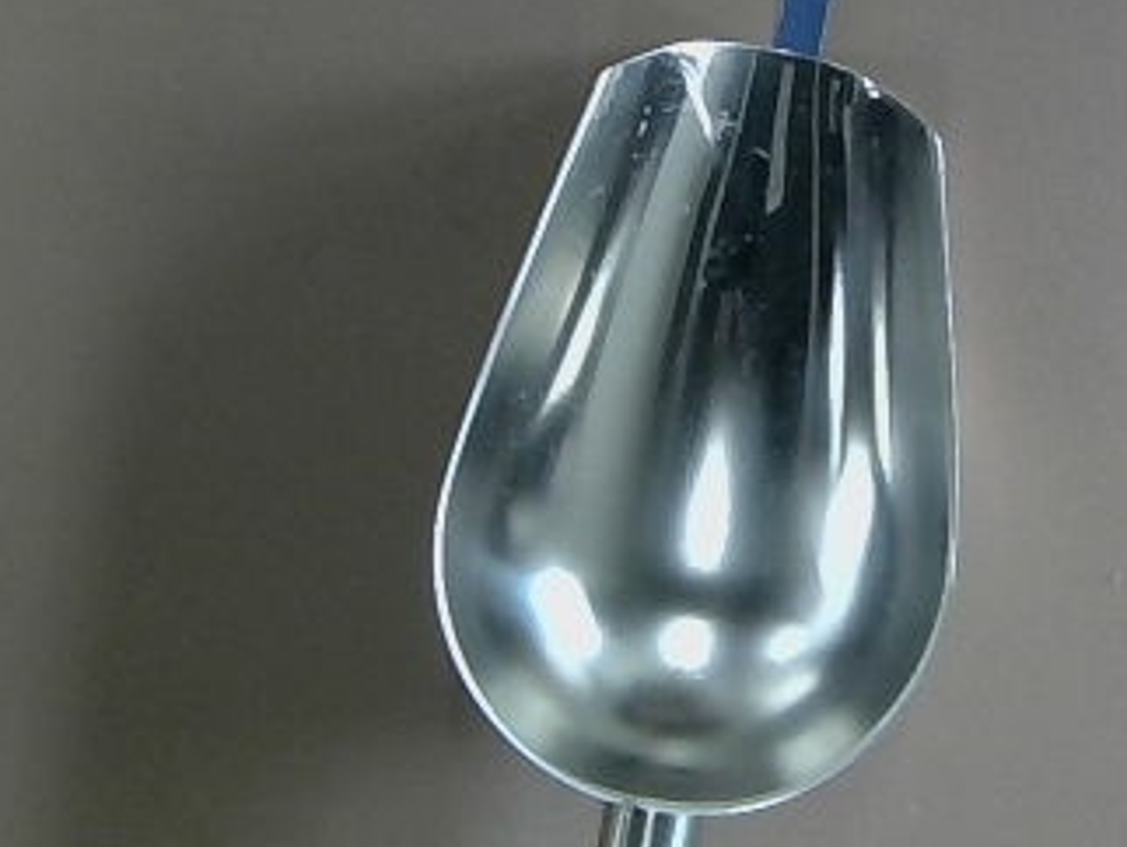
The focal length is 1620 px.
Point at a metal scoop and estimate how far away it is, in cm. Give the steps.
Pixel: (694, 544)
Endpoints: (452, 469), (934, 630)
Size in the image = sqrt((934 - 452)^2 + (630 - 469)^2) = 508 px
Actual size ≈ 9.8 cm
Depth = focal length * actual size / size in the image = 1620 * 9.8 / 508 = 31.3 cm
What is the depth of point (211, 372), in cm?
34.4
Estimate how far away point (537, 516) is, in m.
0.31
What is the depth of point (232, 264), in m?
0.34
